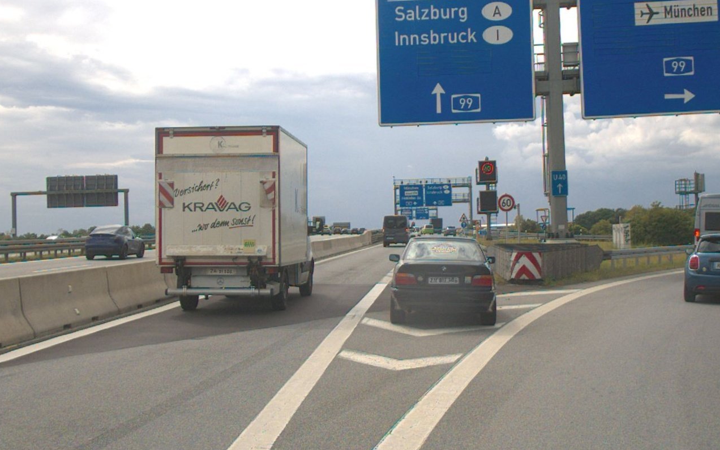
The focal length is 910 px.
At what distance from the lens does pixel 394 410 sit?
7.68 metres

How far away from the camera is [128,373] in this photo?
9.74 meters

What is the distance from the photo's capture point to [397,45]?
34.0 metres

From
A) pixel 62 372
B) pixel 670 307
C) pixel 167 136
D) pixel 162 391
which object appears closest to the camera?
pixel 162 391

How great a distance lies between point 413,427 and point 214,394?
2.28 metres

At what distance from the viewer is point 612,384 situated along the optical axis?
8.97 m

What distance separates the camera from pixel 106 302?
15664mm

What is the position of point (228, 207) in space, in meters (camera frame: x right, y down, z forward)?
(-2.17, -0.28, 15.03)

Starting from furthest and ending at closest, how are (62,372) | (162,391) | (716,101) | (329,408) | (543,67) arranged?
(543,67), (716,101), (62,372), (162,391), (329,408)

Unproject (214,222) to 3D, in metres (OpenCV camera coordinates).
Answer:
(-2.39, -0.03, 14.91)

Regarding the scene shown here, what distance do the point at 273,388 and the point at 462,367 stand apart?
2340 millimetres

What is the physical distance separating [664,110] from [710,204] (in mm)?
6634

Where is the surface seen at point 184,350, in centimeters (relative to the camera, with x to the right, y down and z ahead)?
(-218, 149, 1133)

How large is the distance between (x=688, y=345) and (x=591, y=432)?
19.1 ft

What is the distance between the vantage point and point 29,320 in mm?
12618

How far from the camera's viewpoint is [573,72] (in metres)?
34.1

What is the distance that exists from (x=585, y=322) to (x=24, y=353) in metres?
8.67

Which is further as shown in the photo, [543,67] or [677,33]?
[543,67]

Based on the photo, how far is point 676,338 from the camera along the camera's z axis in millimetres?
12871

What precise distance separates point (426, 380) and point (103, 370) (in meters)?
3.48

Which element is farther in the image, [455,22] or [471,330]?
[455,22]

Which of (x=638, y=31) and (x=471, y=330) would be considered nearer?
(x=471, y=330)

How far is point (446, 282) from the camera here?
13.8 m
